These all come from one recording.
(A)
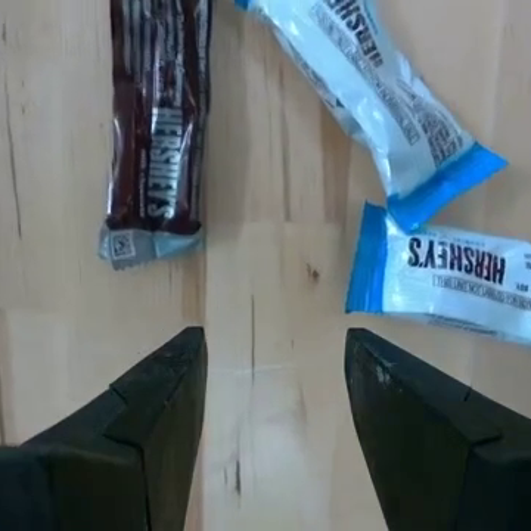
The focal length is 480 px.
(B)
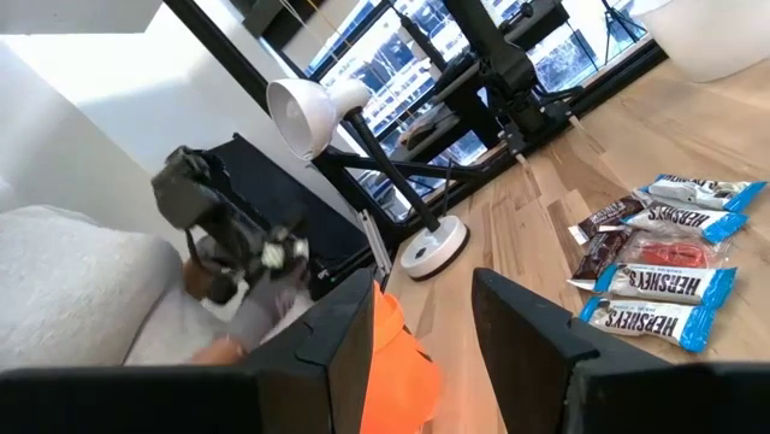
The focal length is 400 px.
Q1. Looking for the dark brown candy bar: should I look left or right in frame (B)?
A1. right

